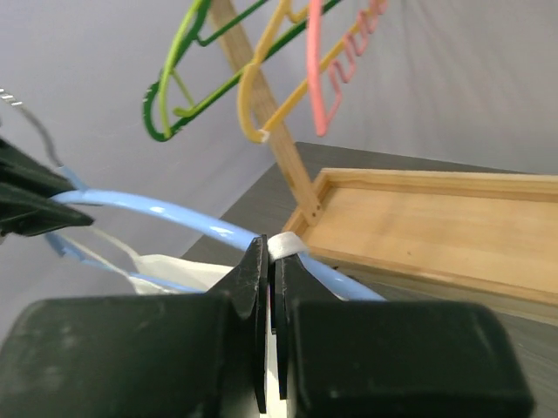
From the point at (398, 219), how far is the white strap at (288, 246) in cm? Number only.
57.4
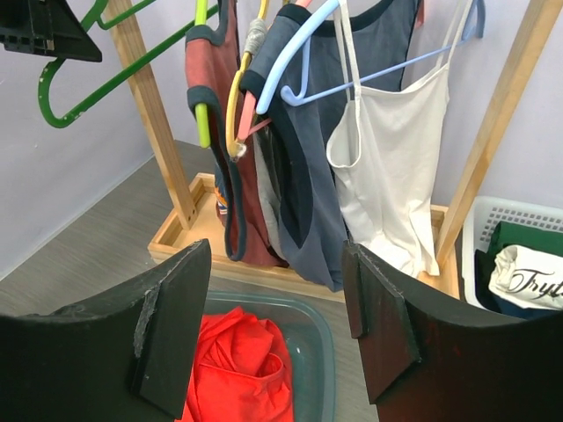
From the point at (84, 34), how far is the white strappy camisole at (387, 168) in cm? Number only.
42.5
